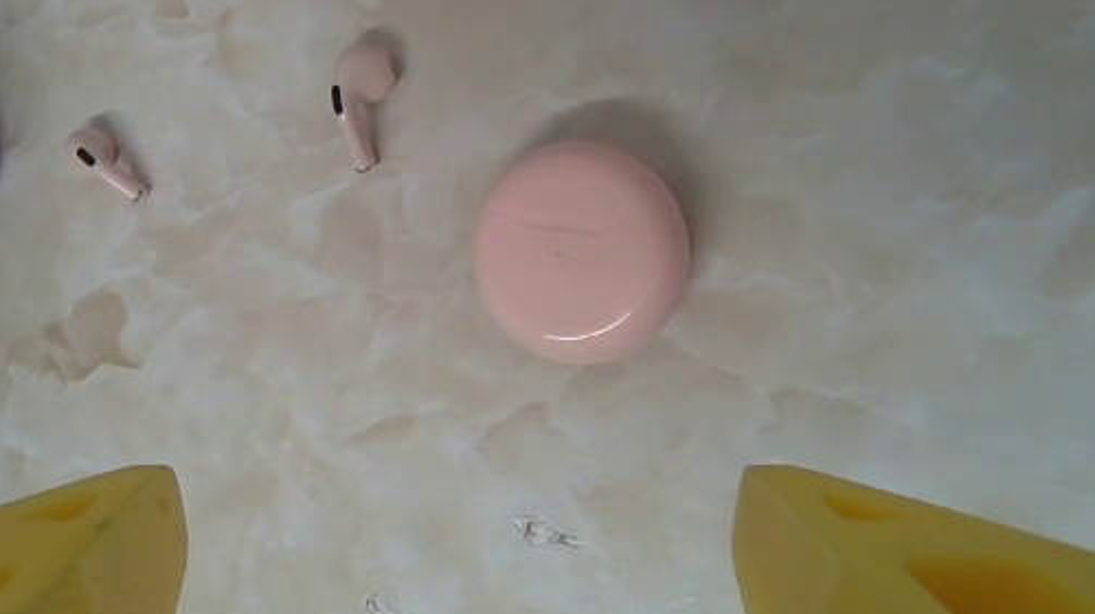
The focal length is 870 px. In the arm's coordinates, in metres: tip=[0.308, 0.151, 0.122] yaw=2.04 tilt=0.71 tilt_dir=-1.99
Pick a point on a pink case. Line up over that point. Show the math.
Pink case: pixel (582, 251)
Where the gripper would land: (697, 375)
Offset right in the image ~ -0.020 m
Offset up in the image ~ 0.028 m
Image right, in the arm's axes = (cos(yaw), sin(yaw)) = (cos(2.04), sin(2.04)) = (-0.452, 0.892)
Image up, in the arm's axes = (-sin(yaw), cos(yaw)) = (-0.892, -0.452)
Move = offset right * image right + offset up * image up = -0.020 * (-0.452, 0.892) + 0.028 * (-0.892, -0.452) = (-0.016, -0.030) m
New position = tip + move = (0.308, 0.151) + (-0.016, -0.030) = (0.292, 0.121) m
Distance to move = sqrt((-0.016)**2 + (-0.030)**2) = 0.034 m
Lined up before moving (within 0.02 m)? 0.034 >= 0.02, so no
